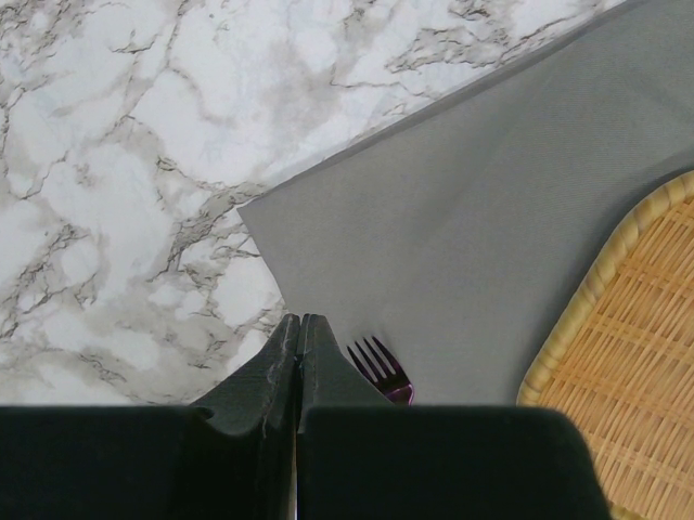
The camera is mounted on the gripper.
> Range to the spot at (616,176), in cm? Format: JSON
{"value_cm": 24.2}
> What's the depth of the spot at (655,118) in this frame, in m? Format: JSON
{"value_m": 0.234}
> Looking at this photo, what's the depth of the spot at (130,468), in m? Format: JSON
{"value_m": 0.031}
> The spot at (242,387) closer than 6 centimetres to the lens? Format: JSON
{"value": false}
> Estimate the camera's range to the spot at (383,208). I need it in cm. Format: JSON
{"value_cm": 26.7}
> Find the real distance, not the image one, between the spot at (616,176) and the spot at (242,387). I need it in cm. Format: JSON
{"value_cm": 23.0}
